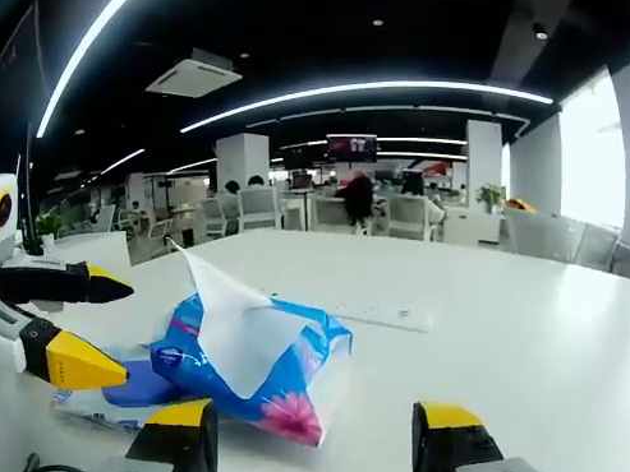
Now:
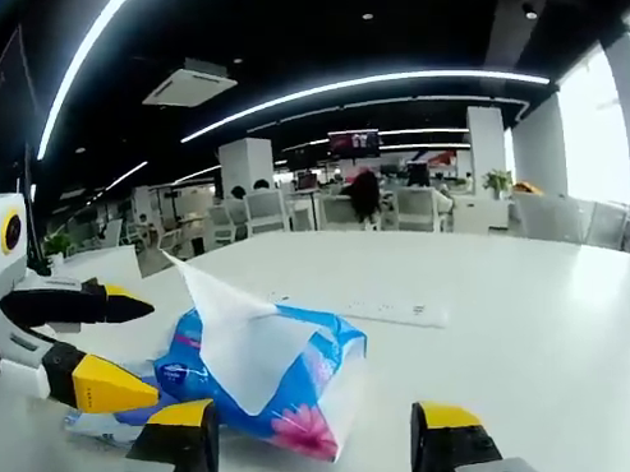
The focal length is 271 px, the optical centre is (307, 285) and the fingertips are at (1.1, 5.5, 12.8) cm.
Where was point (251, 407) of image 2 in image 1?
[243, 391]
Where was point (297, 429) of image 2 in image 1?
[284, 414]
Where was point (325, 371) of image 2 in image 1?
[313, 362]
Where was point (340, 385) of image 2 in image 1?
[327, 376]
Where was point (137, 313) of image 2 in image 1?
[117, 294]
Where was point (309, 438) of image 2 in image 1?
[296, 423]
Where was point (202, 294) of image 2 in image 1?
[204, 281]
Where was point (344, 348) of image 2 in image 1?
[331, 343]
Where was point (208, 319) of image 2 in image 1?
[210, 306]
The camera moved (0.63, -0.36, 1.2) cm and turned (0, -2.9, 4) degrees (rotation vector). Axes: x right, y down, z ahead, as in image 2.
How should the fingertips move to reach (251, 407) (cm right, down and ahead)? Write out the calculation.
Match in image 1: (243, 391)
Lens distortion: too large to triangulate
Depth by eye: about 14.6 cm
Right of the camera: about -3.3 cm
Down from the camera: about 7.2 cm
From the fingertips = (right, down, depth) - fingertips = (-3.3, 7.2, 14.6) - (1.1, 5.5, 12.8) = (-4.4, 1.7, 1.8) cm
Is that point where the fingertips would close? no
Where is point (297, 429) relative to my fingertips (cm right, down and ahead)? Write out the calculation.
Match in image 1: (284, 414)
Lens distortion: too large to triangulate
Depth by eye: about 13.7 cm
Right of the camera: about -0.6 cm
Down from the camera: about 8.1 cm
From the fingertips = (right, down, depth) - fingertips = (-0.6, 8.1, 13.7) - (1.1, 5.5, 12.8) = (-1.7, 2.6, 0.9) cm
Is that point where the fingertips would close? no
